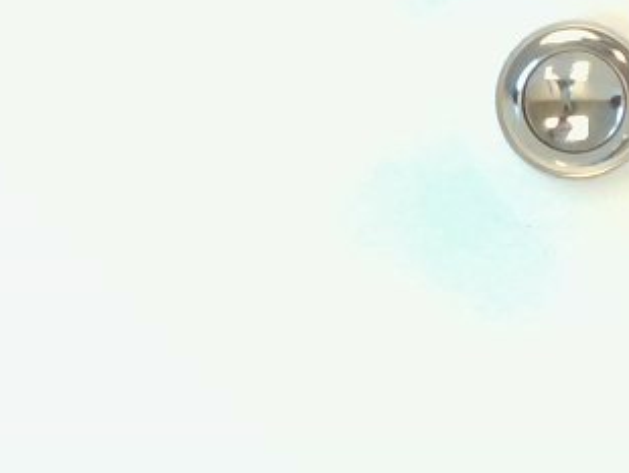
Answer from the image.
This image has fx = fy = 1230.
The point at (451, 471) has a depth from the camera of 17.5 inches.
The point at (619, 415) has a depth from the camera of 17.2 inches.
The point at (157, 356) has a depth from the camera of 18.1 inches.
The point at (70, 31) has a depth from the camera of 18.4 inches.
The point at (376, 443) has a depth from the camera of 17.6 inches.
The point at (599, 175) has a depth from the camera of 17.3 inches.
